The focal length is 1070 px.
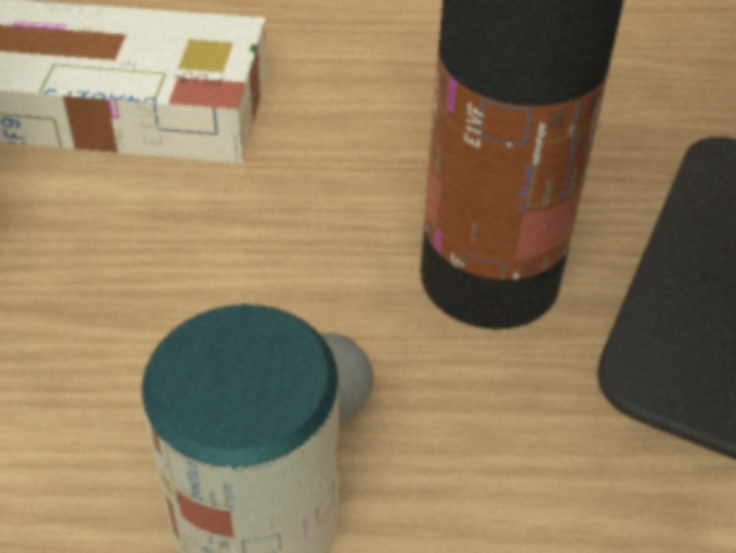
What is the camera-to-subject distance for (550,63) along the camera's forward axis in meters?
0.430

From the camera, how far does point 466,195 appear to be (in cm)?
49.6

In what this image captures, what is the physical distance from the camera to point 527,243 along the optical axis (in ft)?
1.679

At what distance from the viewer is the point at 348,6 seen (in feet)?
2.458

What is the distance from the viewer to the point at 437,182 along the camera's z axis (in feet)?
1.678

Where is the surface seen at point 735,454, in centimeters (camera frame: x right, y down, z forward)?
(16.9, 8.1, 50.7)

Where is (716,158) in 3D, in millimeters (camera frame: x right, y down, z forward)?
(206, -71, 636)

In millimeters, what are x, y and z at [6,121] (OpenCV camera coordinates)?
(-217, -93, 632)

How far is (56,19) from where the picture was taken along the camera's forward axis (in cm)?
66.0

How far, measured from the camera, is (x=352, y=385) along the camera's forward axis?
493mm

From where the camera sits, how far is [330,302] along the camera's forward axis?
0.570 metres

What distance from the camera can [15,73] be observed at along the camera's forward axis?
24.54 inches
